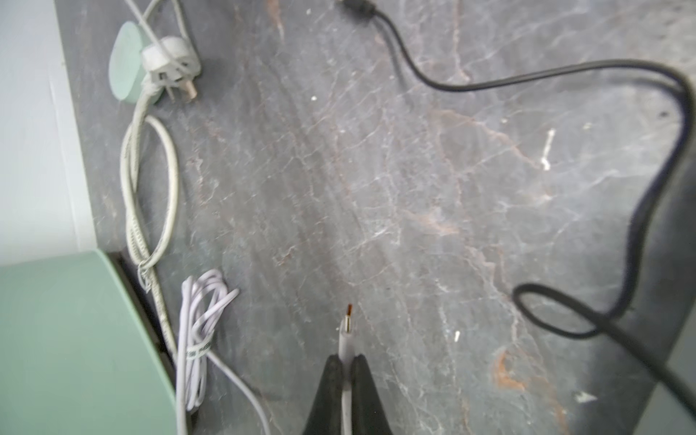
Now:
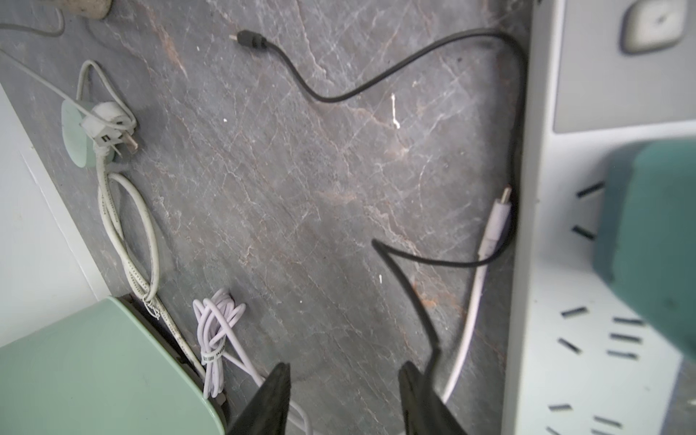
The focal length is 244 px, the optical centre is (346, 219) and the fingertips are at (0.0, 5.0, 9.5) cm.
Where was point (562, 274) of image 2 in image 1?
out of view
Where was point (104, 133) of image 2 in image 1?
[164, 69]
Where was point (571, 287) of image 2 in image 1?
out of view
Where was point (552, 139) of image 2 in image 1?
out of view
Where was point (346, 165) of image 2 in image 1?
[458, 192]
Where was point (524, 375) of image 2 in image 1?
out of view
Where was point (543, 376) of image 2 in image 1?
out of view
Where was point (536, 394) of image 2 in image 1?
out of view
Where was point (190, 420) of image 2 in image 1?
[150, 423]
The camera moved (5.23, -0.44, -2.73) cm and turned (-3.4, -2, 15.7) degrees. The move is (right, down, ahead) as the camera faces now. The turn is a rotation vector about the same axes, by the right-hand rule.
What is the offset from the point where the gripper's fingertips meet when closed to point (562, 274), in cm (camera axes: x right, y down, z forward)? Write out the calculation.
Match in image 1: out of view, so can't triangulate
Depth ≈ 8.7 cm
Right of the camera = (x - centre x) × depth / focal length = (562 - 346) × 8.7 / 244 = 7.7 cm
Down from the camera = (y - centre y) × depth / focal length = (274 - 219) × 8.7 / 244 = 2.0 cm
Offset = (right, down, depth) - fingertips = (7.7, 2.0, 8.7) - (0.0, 5.0, 9.5) = (7.7, -3.0, -0.8) cm
Between the fingers? no
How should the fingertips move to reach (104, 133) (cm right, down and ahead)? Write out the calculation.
Match in image 1: (164, 69)
Lens distortion: small, but non-square pixels can throw off triangulation
Depth ≈ 20.1 cm
Right of the camera ≈ -20.0 cm
Down from the camera ≈ -6.7 cm
Offset = (right, down, depth) - fingertips = (-20.0, -6.7, 20.1) - (0.0, 5.0, 9.5) = (-20.0, -11.7, 10.6) cm
Between the fingers? no
